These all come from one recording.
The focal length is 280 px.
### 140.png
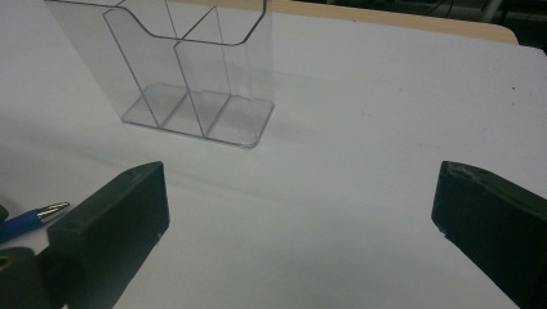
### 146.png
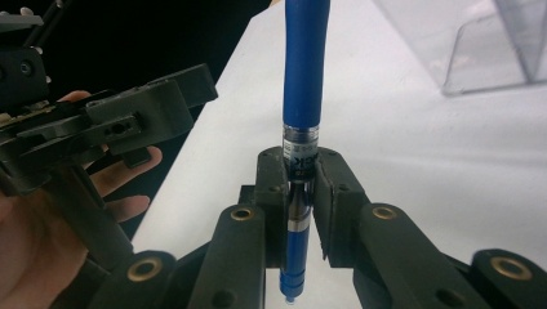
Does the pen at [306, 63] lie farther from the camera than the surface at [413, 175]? nope
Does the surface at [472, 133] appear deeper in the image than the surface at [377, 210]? yep
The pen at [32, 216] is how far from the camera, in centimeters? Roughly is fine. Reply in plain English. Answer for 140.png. Maybe 17cm.
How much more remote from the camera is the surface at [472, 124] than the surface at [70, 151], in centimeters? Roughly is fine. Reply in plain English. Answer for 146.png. Close to 3cm.
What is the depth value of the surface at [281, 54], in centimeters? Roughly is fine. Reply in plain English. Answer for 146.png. It's roughly 38cm from the lens.
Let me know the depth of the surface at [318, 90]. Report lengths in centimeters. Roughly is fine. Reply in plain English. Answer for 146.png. The camera is 8cm from the surface at [318, 90].
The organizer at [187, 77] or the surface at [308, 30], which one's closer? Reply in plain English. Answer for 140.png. Should be the organizer at [187, 77].
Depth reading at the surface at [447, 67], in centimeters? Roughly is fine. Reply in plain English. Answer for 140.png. That's 28cm.
